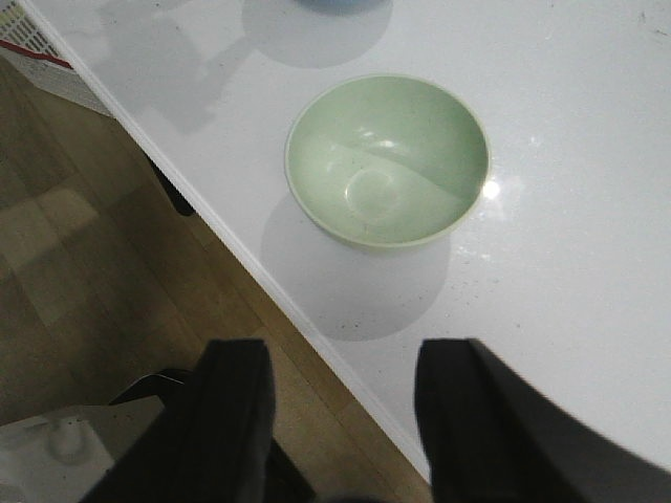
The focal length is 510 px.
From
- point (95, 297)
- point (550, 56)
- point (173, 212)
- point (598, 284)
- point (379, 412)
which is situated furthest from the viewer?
point (173, 212)

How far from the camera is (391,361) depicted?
342 millimetres

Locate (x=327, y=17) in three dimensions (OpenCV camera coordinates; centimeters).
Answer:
(-0.4, -20.2, 47.2)

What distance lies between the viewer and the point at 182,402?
0.089m

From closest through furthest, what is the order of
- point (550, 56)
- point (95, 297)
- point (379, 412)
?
point (379, 412) → point (550, 56) → point (95, 297)

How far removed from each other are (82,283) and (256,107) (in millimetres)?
987

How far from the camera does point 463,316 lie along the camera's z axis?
352 mm

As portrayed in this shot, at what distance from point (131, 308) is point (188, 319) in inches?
5.43

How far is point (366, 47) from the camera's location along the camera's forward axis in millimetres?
456

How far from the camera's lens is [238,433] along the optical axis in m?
0.081

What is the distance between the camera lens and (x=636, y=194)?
386mm

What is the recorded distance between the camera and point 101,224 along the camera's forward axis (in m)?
1.300

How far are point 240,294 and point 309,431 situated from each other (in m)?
0.342

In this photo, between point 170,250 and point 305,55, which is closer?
point 305,55

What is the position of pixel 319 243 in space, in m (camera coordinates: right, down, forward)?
(-0.009, 0.003, 0.379)

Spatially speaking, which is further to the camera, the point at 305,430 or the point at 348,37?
the point at 305,430

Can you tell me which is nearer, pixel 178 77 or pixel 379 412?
pixel 379 412

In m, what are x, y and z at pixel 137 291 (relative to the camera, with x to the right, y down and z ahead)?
(-0.457, 0.124, 1.222)

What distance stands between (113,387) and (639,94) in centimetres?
110.4

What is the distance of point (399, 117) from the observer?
0.380 metres

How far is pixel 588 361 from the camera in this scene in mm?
337

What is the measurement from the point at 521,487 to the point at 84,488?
65.7 centimetres

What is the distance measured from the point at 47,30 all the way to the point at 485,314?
45.9cm
